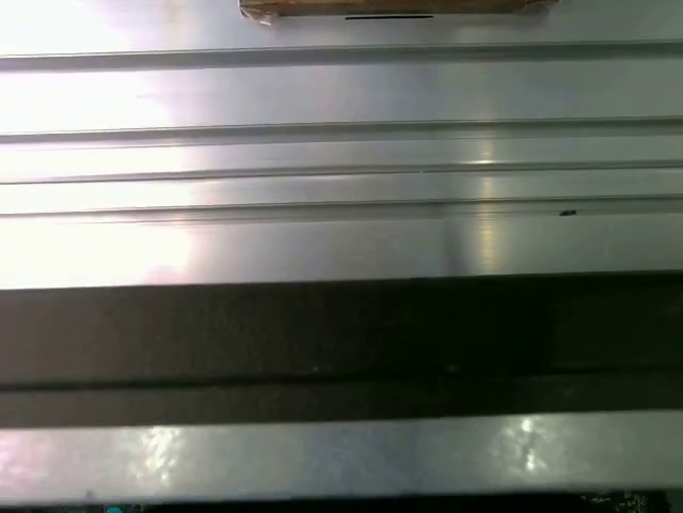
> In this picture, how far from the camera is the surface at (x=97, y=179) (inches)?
8.6 inches.
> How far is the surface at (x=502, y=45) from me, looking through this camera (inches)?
8.4 inches from the camera.
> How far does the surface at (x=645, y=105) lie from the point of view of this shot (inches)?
Depth: 8.5 inches.
